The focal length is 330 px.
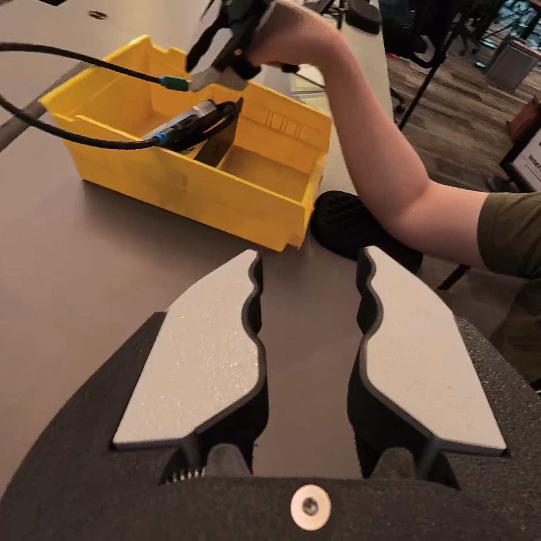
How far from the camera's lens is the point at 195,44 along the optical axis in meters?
0.423

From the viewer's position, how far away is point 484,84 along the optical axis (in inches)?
129.99

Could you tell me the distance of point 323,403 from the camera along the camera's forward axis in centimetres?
34.7

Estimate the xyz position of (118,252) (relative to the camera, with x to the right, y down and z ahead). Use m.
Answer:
(-0.165, -0.020, 0.402)

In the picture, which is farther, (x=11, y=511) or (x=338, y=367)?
(x=338, y=367)

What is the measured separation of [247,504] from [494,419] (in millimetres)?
49

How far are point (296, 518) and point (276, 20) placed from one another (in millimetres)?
467

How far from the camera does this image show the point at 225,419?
0.067 meters

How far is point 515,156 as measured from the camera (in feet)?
2.379

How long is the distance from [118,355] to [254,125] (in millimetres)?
511

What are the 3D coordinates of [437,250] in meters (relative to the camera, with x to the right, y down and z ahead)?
(0.247, -0.029, 0.453)

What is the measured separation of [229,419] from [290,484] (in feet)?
0.065

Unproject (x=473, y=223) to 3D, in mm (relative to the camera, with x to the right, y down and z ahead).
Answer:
(272, -62, 407)

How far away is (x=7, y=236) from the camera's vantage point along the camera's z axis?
1.264 feet

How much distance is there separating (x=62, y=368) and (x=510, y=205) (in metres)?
0.515

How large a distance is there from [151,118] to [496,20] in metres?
6.075

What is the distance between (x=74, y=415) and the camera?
0.071 m

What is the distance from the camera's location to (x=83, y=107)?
0.416m

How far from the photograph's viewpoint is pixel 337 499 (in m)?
0.049
